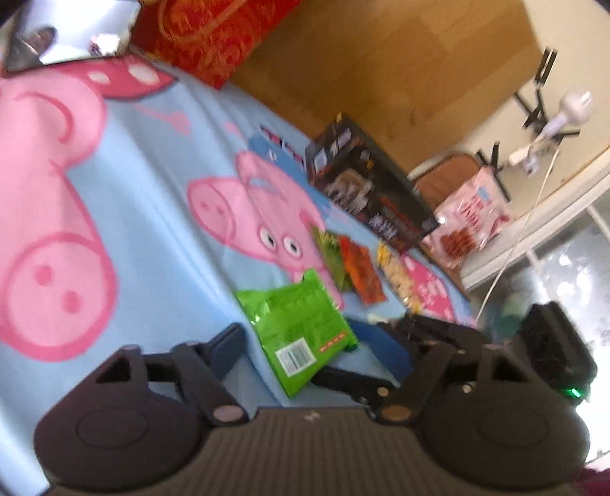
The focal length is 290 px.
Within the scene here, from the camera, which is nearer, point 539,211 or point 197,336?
point 197,336

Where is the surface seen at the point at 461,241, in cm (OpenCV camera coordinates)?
(32.7, -4.5, 56.7)

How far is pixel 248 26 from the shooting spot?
0.794 ft

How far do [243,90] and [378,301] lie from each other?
379mm

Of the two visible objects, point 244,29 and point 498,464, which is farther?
point 244,29

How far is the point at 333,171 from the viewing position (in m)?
0.315

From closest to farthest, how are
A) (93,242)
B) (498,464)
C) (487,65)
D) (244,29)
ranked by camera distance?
1. (498,464)
2. (93,242)
3. (244,29)
4. (487,65)

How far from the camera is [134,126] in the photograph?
0.530ft

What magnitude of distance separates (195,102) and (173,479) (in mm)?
298

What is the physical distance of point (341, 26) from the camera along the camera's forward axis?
1.064 feet

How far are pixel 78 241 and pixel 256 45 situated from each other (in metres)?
0.304

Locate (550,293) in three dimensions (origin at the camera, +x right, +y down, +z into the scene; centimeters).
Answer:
(65.8, 9.0, 57.8)

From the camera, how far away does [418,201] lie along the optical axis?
0.352m

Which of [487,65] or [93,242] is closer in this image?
[93,242]

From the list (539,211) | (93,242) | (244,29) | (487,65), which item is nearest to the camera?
(93,242)

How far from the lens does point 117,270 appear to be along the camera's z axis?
0.114 metres

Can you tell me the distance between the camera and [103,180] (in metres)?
0.127

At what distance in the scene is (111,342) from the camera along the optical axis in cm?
9.6

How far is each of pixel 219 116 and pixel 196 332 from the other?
0.751ft

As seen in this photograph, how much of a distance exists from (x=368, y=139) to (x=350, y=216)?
136 mm

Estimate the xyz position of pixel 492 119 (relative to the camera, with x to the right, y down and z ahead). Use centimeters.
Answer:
(37.6, -29.9, 45.4)

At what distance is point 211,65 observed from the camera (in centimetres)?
27.5

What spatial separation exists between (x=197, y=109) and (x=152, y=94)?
0.050 metres
